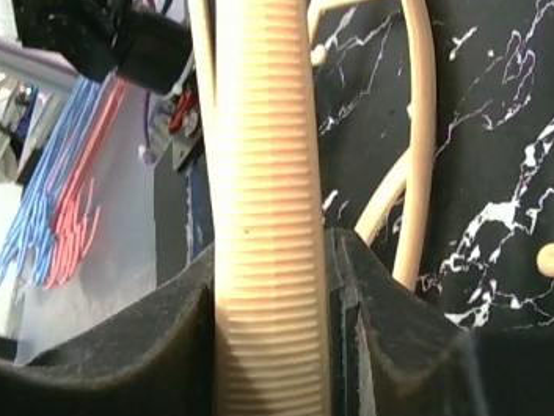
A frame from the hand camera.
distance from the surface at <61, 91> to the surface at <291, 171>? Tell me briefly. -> Close to 78.1 cm.
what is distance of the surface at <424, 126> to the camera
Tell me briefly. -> Roughly 23.1 cm from the viewpoint.
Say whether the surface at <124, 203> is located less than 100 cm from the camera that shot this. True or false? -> true
